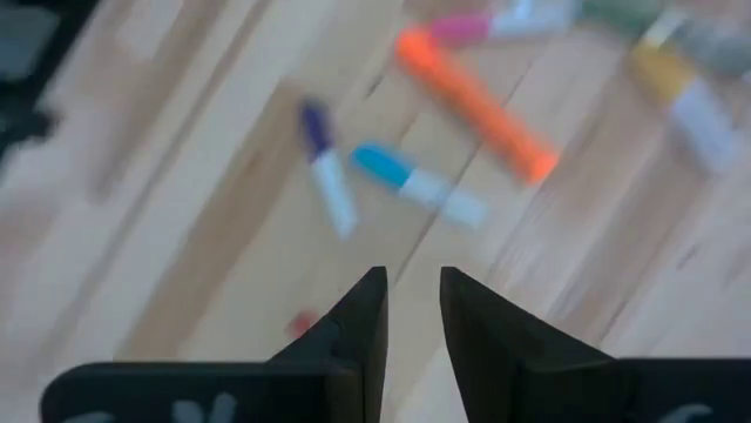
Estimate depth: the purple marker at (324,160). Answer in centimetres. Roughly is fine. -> 24 centimetres
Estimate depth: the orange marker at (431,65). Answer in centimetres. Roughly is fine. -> 23 centimetres
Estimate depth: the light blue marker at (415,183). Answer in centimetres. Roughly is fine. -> 23 centimetres
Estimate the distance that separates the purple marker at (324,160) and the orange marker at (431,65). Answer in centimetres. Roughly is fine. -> 9 centimetres
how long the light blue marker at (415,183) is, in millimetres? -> 89 millimetres
